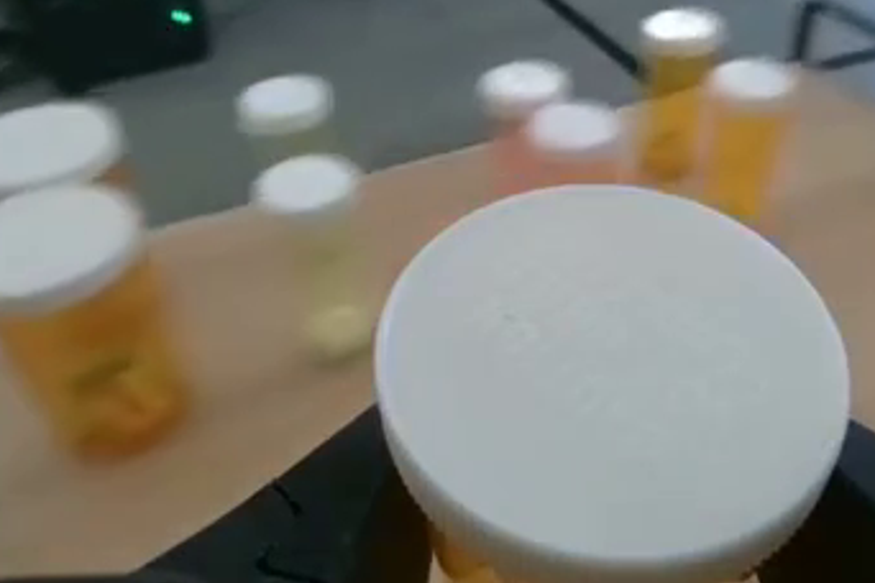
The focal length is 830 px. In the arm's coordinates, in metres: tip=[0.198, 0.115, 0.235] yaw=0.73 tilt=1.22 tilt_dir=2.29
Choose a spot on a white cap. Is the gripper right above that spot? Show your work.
White cap: at (610, 420)
Where the gripper would land: (578, 418)
Gap right in the picture ≈ -0.001 m
Gap up in the picture ≈ -0.023 m
Picture right, in the arm's axes = (cos(yaw), sin(yaw)) = (cos(0.73), sin(0.73)) = (0.745, 0.667)
Picture up, in the arm's axes = (-sin(yaw), cos(yaw)) = (-0.667, 0.745)
Move = gap right × picture right + gap up × picture up = -0.001 × (0.745, 0.667) + (-0.023) × (-0.667, 0.745) = (0.015, -0.018) m
New position = tip + move = (0.198, 0.115) + (0.015, -0.018) = (0.213, 0.097) m
Distance to move = √(0.015² + (-0.018)²) = 0.023 m
Lined up (within 0.02 m)? 0.023 ≥ 0.02, so no
